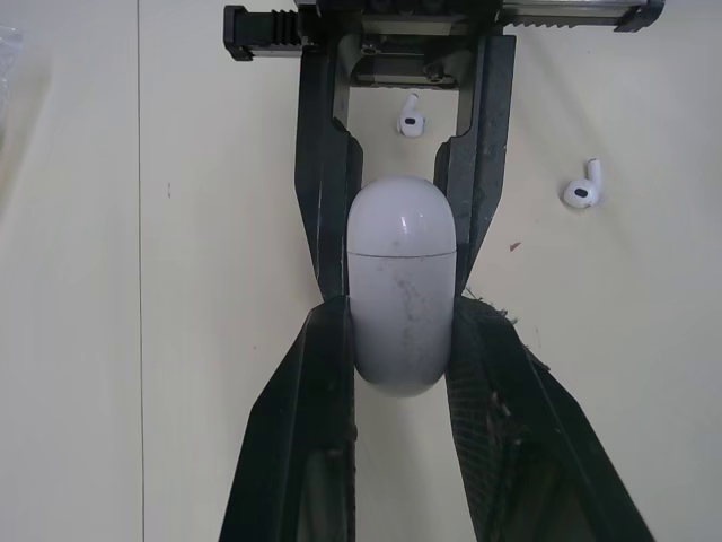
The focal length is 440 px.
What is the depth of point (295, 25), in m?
0.11
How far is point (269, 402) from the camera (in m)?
0.07
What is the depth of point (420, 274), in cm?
8.0
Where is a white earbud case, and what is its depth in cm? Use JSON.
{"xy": [399, 298], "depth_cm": 8.0}
